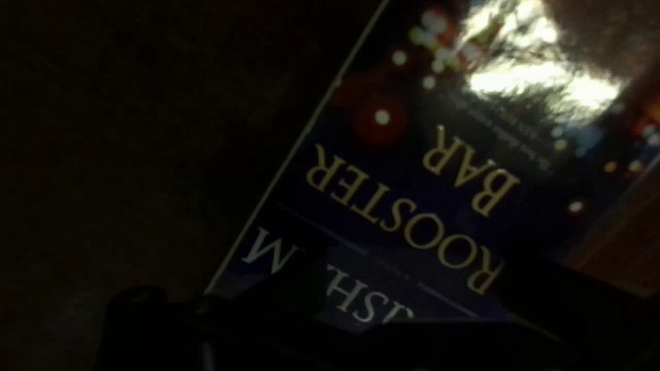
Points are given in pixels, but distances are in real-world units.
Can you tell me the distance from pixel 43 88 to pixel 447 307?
0.176 meters

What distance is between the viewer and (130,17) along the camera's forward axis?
0.431 feet

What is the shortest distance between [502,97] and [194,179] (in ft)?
0.393

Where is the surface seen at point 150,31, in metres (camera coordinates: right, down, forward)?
(-0.064, -0.055, 0.133)

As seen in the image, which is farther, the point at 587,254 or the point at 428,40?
the point at 587,254

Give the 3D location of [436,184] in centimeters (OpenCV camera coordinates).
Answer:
(3.8, -0.1, 13.9)

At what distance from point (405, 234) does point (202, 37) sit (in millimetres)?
103

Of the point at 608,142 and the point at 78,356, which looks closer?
the point at 608,142

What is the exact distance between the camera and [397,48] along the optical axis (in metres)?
0.125

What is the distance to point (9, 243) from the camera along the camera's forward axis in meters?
0.161

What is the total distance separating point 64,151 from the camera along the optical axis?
0.485ft

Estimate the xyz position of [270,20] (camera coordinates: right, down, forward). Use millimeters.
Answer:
(-21, -58, 132)

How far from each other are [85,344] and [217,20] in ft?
0.526

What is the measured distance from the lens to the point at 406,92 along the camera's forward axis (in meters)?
0.130

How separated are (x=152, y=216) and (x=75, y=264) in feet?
0.143

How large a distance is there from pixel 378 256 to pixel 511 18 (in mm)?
95

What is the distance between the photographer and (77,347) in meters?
0.179

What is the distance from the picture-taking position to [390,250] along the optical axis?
14.6cm

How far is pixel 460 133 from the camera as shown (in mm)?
134

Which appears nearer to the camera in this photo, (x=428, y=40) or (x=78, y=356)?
(x=428, y=40)

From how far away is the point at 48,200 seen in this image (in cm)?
15.5
